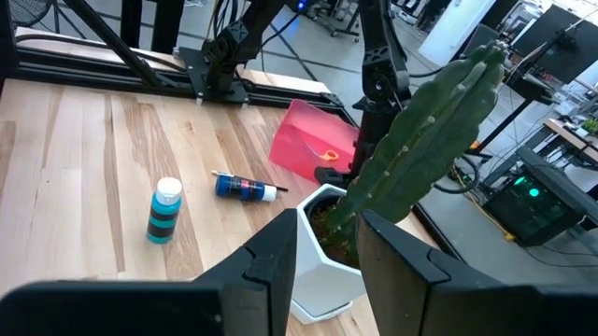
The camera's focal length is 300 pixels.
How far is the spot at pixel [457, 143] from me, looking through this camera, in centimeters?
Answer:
26.4 cm or so.
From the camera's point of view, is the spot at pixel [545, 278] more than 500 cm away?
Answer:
No
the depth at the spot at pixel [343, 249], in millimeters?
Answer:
Approximately 358 mm.
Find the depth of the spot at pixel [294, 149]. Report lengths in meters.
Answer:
Estimated at 0.601 m.
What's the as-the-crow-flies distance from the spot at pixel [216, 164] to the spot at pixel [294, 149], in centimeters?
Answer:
Straight line: 15.3 cm.
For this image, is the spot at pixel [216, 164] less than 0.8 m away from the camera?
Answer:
Yes
